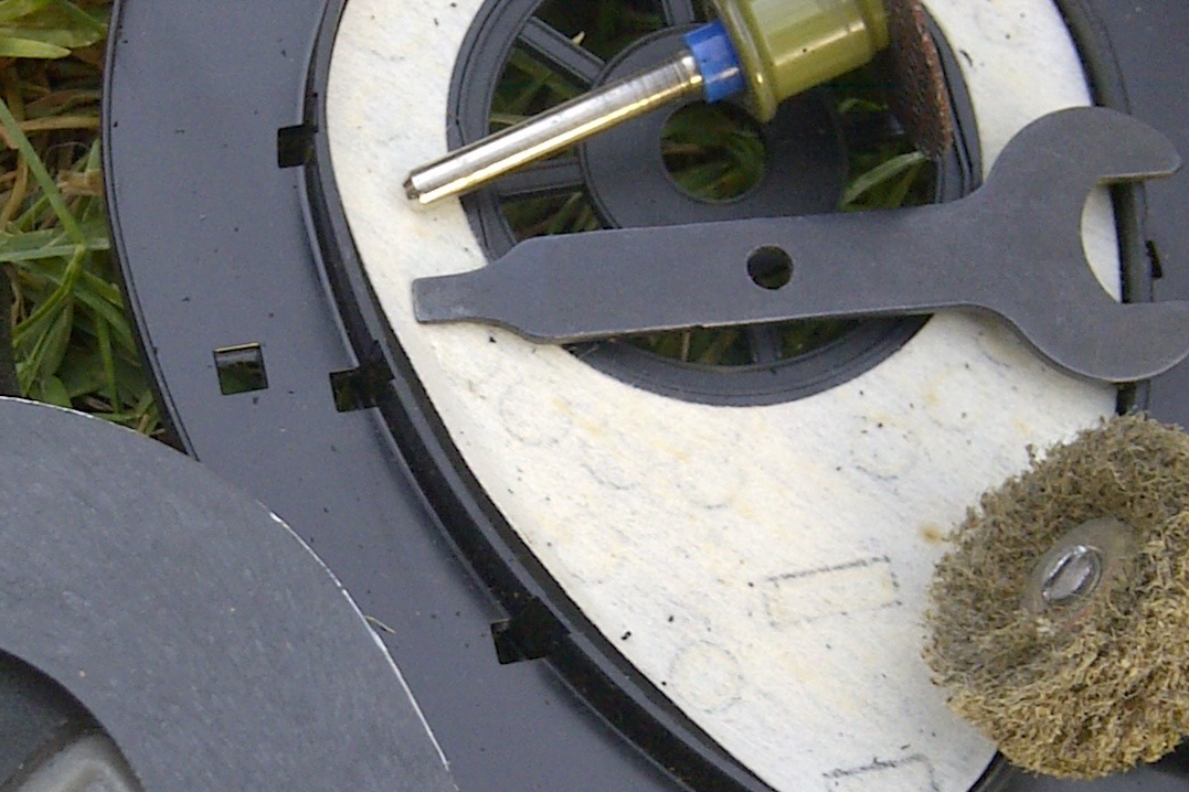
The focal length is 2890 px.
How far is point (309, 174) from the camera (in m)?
0.25
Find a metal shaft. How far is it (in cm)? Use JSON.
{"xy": [556, 130], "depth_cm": 24.5}
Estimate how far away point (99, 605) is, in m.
0.20
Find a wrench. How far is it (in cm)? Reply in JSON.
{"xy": [860, 265], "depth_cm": 24.7}
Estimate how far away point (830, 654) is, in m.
0.25
